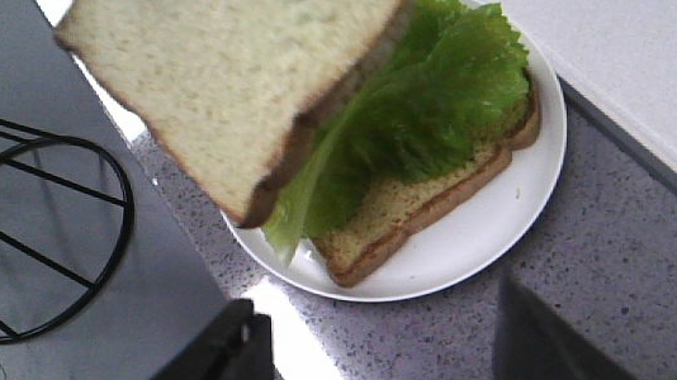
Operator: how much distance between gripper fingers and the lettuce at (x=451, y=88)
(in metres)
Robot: 0.202
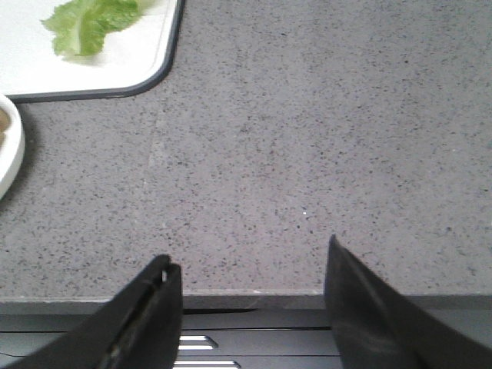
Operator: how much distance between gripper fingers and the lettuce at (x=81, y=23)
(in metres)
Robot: 0.395
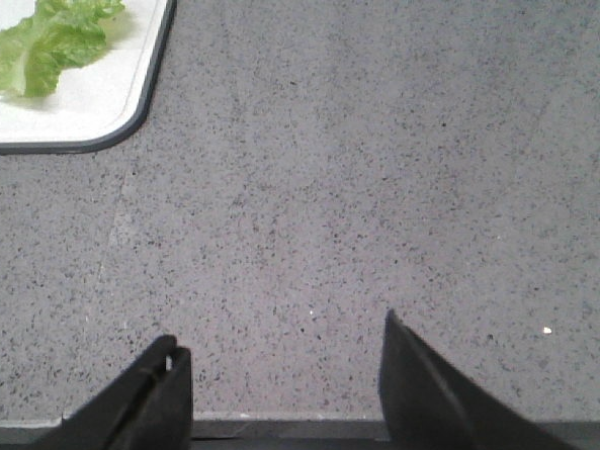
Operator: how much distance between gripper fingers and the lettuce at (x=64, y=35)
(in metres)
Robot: 0.418
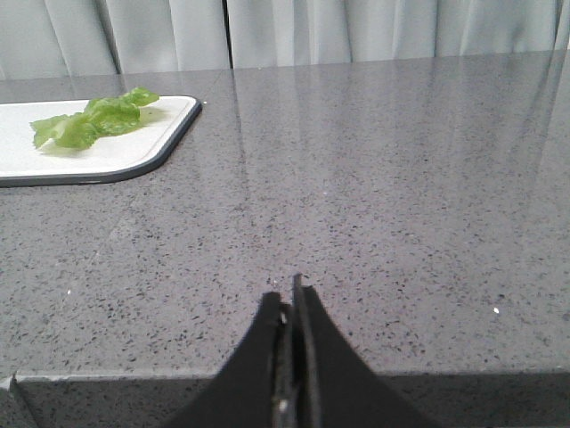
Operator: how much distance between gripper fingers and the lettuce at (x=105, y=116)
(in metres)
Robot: 0.416
